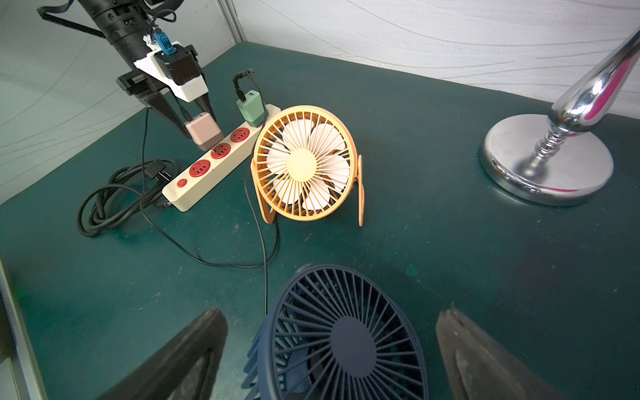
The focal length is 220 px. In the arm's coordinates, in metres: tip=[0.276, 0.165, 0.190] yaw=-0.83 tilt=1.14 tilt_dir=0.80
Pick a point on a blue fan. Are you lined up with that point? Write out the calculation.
Blue fan: pixel (336, 346)
Where the gripper would land, going straight down: (340, 349)
Gap right in the image ≈ -0.004 m
Gap up in the image ≈ 0.002 m
Image right, in the arm's axes = (cos(yaw), sin(yaw)) = (cos(-0.83), sin(-0.83)) = (0.675, -0.738)
Image up, in the arm's axes = (-sin(yaw), cos(yaw)) = (0.738, 0.675)
Move = gap right × image right + gap up × image up = -0.004 × (0.675, -0.738) + 0.002 × (0.738, 0.675) = (-0.001, 0.004) m
New position = tip + move = (0.276, 0.165) + (-0.001, 0.004) = (0.275, 0.169) m
Length of the move = √((-0.001)² + 0.004²) = 0.004 m
Lined up (within 0.02 m)? 0.004 < 0.02, so yes
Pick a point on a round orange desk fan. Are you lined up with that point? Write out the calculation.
Round orange desk fan: pixel (307, 161)
Where the gripper would land, going straight down: (340, 349)
Gap right in the image ≈ -0.037 m
Gap up in the image ≈ 0.189 m
Image right, in the arm's axes = (cos(yaw), sin(yaw)) = (cos(-0.83), sin(-0.83)) = (0.675, -0.738)
Image up, in the arm's axes = (-sin(yaw), cos(yaw)) = (0.738, 0.675)
Move = gap right × image right + gap up × image up = -0.037 × (0.675, -0.738) + 0.189 × (0.738, 0.675) = (0.115, 0.155) m
New position = tip + move = (0.276, 0.165) + (0.115, 0.155) = (0.391, 0.320) m
Length of the move = √(0.115² + 0.155²) = 0.193 m
Lined up (within 0.02 m)? 0.193 ≥ 0.02, so no
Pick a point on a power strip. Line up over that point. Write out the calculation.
Power strip: pixel (207, 171)
Where the gripper would land, going straight down: (340, 349)
Gap right in the image ≈ -0.227 m
Gap up in the image ≈ 0.251 m
Image right, in the arm's axes = (cos(yaw), sin(yaw)) = (cos(-0.83), sin(-0.83)) = (0.675, -0.738)
Image up, in the arm's axes = (-sin(yaw), cos(yaw)) = (0.738, 0.675)
Move = gap right × image right + gap up × image up = -0.227 × (0.675, -0.738) + 0.251 × (0.738, 0.675) = (0.032, 0.337) m
New position = tip + move = (0.276, 0.165) + (0.032, 0.337) = (0.308, 0.502) m
Length of the move = √(0.032² + 0.337²) = 0.339 m
Lined up before the move (within 0.02 m)? 0.339 ≥ 0.02, so no
